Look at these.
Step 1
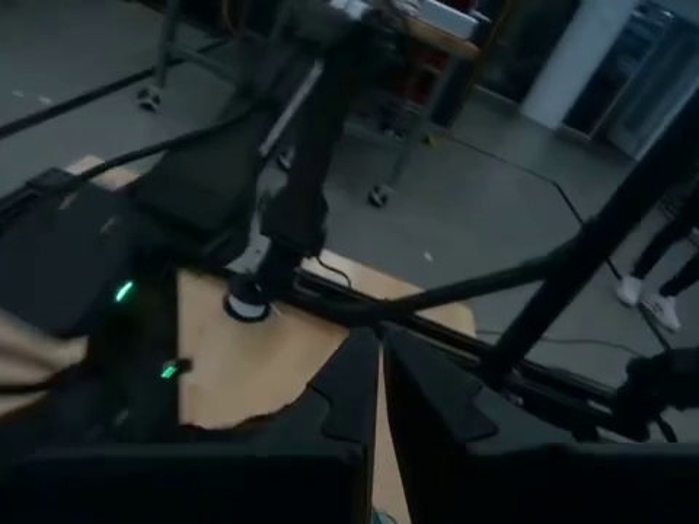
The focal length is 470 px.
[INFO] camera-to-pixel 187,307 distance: 0.61 m.
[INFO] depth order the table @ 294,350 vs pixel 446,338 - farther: Pixel 446,338.
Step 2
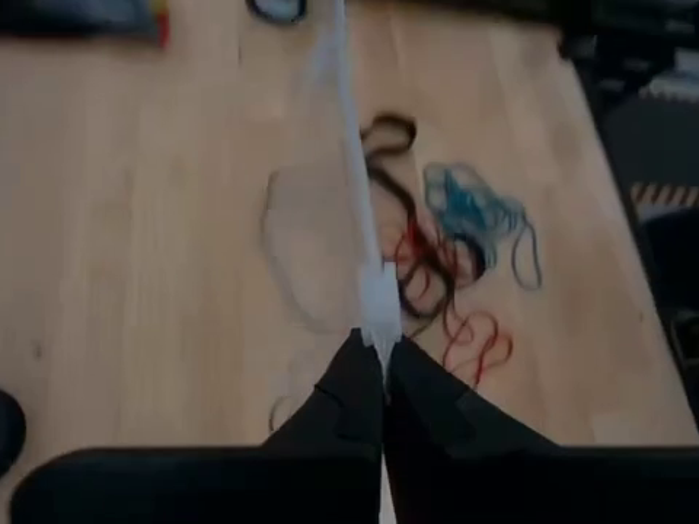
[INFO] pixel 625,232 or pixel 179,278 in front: Pixel 179,278.
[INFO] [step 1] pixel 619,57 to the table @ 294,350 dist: 5.77 m.
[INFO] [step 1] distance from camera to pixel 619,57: 5.03 m.
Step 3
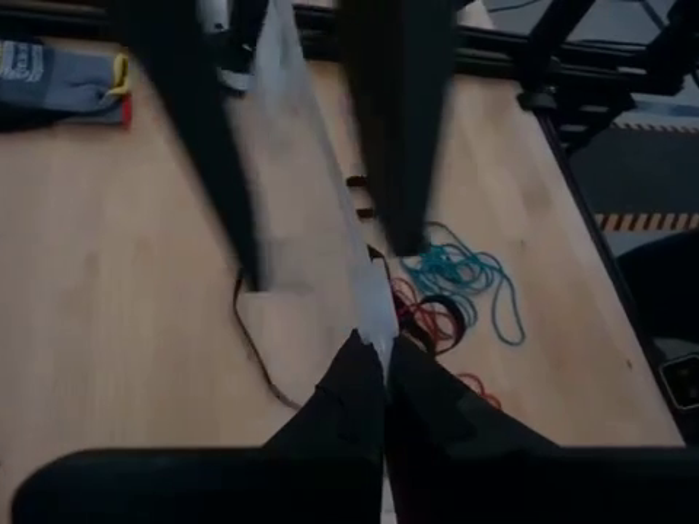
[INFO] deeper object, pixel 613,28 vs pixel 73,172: Pixel 613,28.
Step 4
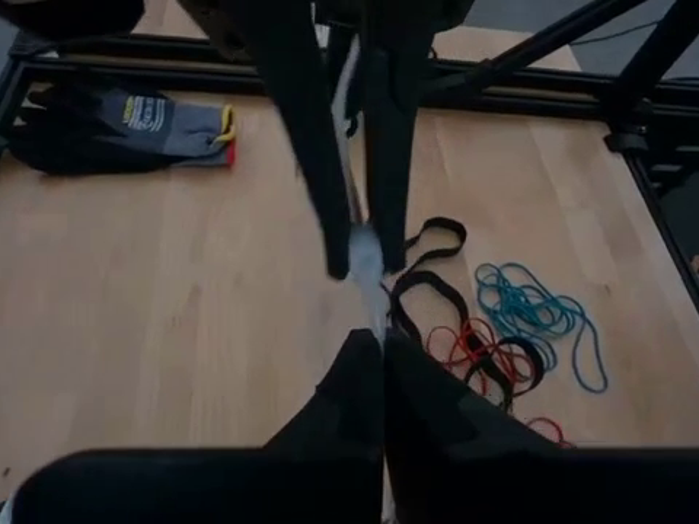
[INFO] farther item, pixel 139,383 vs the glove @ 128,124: The glove @ 128,124.
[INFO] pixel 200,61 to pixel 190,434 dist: 0.43 m.
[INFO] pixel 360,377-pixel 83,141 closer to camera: Pixel 360,377.
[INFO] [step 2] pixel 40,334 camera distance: 0.32 m.
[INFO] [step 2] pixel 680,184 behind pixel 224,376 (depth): 1.31 m.
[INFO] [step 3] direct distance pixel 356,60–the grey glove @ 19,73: 0.47 m.
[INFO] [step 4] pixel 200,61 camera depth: 0.56 m.
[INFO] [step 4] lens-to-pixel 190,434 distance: 0.36 m.
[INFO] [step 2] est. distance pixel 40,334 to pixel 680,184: 1.94 m.
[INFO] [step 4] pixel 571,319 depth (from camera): 0.46 m.
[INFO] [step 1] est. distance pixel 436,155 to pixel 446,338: 3.59 m.
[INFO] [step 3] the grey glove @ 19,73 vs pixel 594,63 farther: Pixel 594,63.
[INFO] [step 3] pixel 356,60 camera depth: 0.09 m.
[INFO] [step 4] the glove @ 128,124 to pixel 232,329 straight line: 0.25 m.
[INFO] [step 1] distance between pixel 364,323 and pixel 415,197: 2.61 m.
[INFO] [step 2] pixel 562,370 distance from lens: 0.42 m.
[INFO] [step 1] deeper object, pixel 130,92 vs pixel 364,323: Pixel 130,92.
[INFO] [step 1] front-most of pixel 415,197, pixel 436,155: Pixel 415,197.
